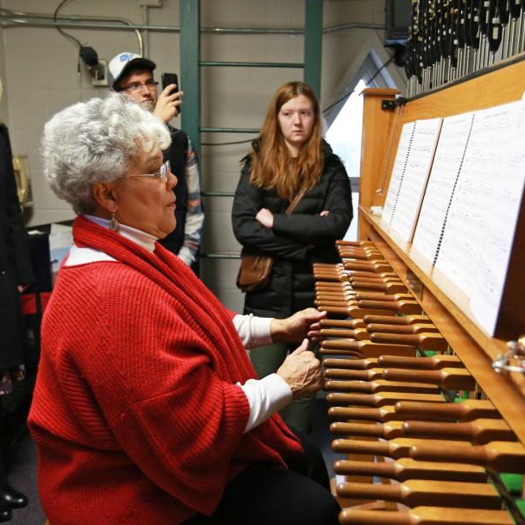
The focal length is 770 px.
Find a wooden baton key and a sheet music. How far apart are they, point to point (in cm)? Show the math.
Wooden baton key: pixel (426, 493), depth: about 82.6 cm
Sheet music: pixel (489, 203), depth: about 99.7 cm
Offset in the image plane: about 34.4 cm
Depth offset = 99.7 - 82.6 = 17.1 cm
Distance = sqrt(offset in the image plane^2 + depth offset^2) = sqrt(34.4^2 + 17.1^2) = 38.4 cm
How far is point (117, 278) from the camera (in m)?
1.177
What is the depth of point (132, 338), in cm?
112.8
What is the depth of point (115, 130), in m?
1.241
